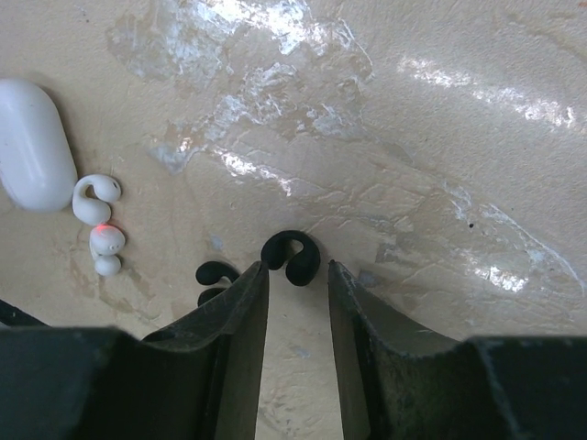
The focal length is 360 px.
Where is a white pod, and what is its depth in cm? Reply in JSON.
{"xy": [38, 167], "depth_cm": 17.4}
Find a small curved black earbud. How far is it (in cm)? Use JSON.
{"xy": [303, 268], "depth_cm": 16.5}
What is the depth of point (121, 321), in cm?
21.4
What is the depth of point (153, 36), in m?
0.162
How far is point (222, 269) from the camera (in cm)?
17.8
